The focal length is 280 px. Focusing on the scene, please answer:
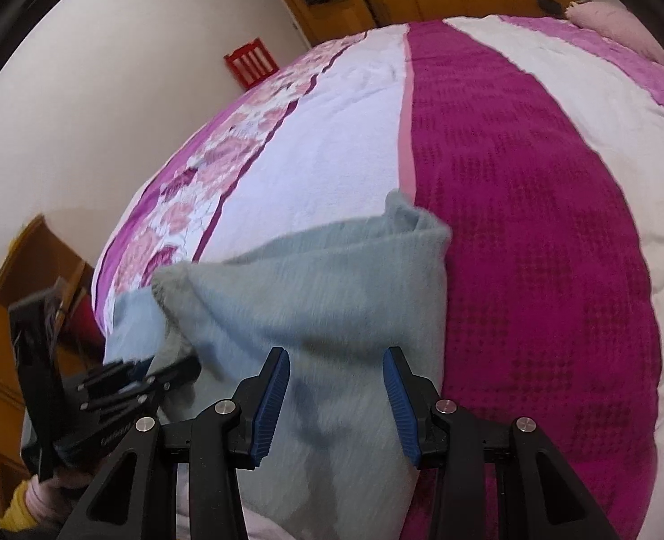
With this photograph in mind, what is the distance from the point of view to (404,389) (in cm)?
8.6

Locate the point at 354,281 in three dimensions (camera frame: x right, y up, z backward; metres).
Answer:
(0.011, -0.006, -0.135)

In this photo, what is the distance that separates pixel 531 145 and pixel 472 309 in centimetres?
15.7

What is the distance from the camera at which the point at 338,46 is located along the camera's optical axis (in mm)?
819

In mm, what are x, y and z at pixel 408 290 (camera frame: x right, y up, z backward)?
(35, -9, -123)

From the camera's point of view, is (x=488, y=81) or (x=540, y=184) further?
(x=488, y=81)

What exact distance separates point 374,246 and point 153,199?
0.532 m

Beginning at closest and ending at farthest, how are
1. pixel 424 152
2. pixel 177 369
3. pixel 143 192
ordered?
1. pixel 177 369
2. pixel 424 152
3. pixel 143 192

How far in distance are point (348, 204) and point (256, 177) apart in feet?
0.504

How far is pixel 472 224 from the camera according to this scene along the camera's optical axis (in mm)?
155

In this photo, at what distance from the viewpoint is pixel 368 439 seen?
0.111 metres

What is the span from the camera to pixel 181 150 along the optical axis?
2.080 ft

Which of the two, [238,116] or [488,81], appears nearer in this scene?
[488,81]

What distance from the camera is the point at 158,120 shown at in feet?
4.406

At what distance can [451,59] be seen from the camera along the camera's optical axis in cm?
35.2

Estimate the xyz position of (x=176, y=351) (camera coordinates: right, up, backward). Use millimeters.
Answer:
(-121, -62, -183)

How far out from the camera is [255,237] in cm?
24.2

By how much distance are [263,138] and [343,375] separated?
0.381m

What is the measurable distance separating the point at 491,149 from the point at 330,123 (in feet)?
0.690

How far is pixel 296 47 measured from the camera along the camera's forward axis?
2.474 meters

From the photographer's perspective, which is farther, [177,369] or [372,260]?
[177,369]

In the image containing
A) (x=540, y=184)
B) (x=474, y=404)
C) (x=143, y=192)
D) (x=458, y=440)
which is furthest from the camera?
(x=143, y=192)

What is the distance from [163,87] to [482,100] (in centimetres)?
200.4
